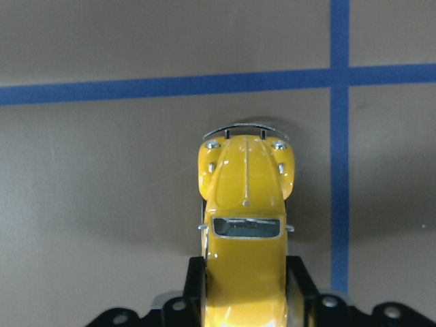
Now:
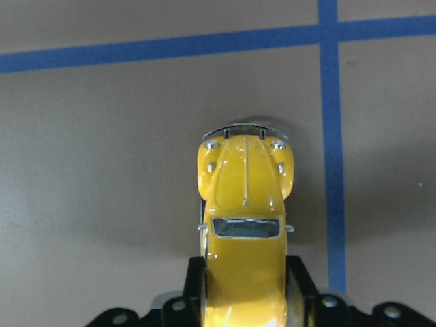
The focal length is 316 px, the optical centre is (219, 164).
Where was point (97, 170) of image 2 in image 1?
[107, 201]
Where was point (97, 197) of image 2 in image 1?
[107, 227]
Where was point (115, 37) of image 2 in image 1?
[131, 74]
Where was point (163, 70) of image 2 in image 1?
[176, 107]
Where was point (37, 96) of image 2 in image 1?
[51, 127]
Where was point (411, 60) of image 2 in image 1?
[419, 105]
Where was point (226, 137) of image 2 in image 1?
moved
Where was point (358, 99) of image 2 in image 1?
[366, 142]
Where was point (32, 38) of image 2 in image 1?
[49, 71]
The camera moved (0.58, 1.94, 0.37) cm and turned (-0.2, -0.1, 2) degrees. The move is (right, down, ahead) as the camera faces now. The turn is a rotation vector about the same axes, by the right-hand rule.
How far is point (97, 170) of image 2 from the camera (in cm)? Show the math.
In image 1: (107, 201)
Lens distortion: small
Corrected for the turn = (107, 201) rotated by (0.2, 0.1, -2) degrees = (109, 204)
Disparity in y = 204 - 170 = 34 px
Pixels from centre = 204 - 164 = 40 px
Depth = (focal length * move down - pixels from centre * move ahead) / disparity = (316 * 1.94 - 40 * 0.37) / 34 = (613.04 - 14.8) / 34 = 598.24 / 34 = 17.6 cm
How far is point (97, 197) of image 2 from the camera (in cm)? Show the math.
In image 1: (107, 227)
Lens distortion: small
Corrected for the turn = (107, 227) rotated by (0.2, 0.1, -2) degrees = (110, 230)
Disparity in y = 230 - 197 = 33 px
Pixels from centre = 230 - 164 = 66 px
Depth = (focal length * move down - pixels from centre * move ahead) / disparity = (316 * 1.94 - 66 * 0.37) / 33 = (613.04 - 24.42) / 33 = 588.62 / 33 = 17.8 cm
